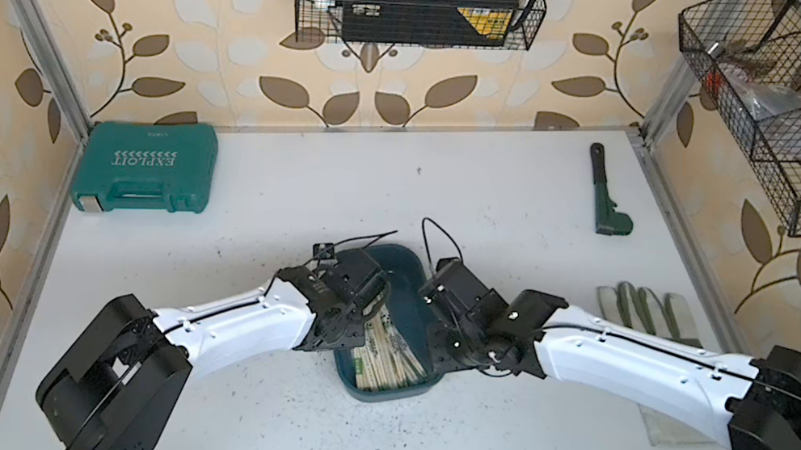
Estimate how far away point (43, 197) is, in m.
1.066
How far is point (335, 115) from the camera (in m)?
1.238
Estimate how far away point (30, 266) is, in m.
1.083
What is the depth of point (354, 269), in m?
0.708
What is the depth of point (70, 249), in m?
1.069
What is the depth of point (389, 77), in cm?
115.5
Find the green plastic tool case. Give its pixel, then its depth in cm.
(165, 165), 110.4 cm
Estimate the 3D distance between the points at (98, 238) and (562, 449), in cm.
83.1
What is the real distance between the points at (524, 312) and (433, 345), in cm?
18.3
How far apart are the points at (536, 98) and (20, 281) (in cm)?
103.8
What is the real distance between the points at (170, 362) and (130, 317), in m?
0.053
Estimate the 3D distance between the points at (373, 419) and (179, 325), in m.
0.463
